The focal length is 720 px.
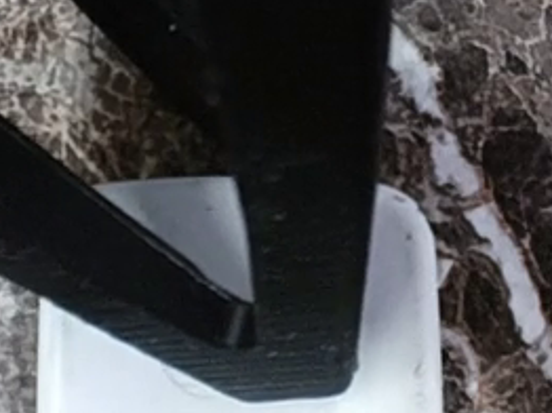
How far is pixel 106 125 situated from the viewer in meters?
0.115

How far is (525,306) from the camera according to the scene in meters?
0.112

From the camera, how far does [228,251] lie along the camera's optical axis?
0.092m

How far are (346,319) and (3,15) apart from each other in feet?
0.285

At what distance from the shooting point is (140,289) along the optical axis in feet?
0.228

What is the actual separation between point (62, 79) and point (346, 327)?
71 millimetres

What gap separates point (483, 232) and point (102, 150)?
0.208ft

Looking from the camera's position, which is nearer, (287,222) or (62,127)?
(287,222)

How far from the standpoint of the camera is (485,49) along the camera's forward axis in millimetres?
123

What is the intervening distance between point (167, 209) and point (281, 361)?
29mm

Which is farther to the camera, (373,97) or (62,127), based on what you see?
(62,127)

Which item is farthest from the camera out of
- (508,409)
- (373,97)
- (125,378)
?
(508,409)

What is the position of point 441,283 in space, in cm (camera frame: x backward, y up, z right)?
(-11.2, -1.2, 2.6)

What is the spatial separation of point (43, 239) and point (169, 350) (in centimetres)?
2.0

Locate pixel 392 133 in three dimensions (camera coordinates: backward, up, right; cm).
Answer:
(-11.8, 1.2, 1.9)

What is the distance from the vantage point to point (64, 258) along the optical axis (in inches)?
2.50

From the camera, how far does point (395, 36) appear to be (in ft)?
0.401

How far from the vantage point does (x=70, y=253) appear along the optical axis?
0.211 ft

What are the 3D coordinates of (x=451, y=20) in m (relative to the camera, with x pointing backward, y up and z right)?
(-0.124, 0.033, 0.032)

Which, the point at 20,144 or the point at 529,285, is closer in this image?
the point at 20,144

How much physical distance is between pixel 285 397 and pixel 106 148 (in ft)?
0.168

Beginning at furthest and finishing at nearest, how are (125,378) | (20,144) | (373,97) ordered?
(125,378)
(20,144)
(373,97)

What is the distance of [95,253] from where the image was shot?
0.067 meters
